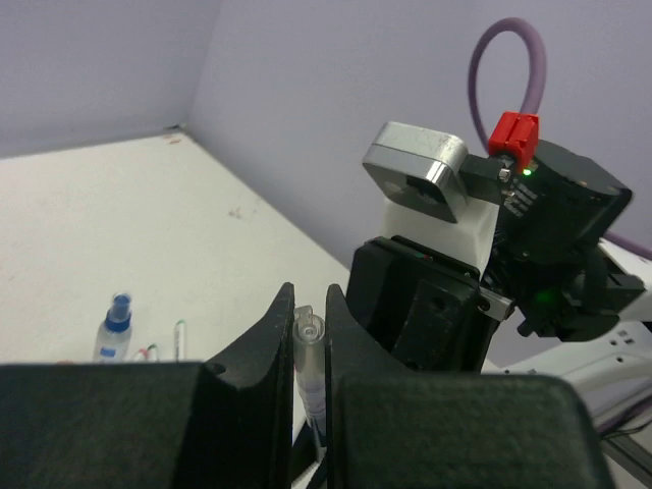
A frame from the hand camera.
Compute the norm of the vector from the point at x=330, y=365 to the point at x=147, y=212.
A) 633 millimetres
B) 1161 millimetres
A
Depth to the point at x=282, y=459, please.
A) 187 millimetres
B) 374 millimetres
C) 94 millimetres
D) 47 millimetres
C
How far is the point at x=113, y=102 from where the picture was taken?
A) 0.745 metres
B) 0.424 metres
A
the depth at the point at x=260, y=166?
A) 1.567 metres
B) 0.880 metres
B
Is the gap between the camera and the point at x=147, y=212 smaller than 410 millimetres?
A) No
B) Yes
A
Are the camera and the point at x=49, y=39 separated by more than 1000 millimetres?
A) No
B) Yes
A
